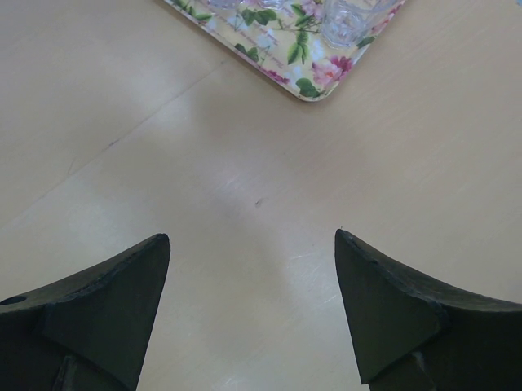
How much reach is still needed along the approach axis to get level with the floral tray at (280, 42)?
approx. 0.260 m
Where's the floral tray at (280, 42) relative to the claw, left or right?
right
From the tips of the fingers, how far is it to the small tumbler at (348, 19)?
approx. 0.301 m
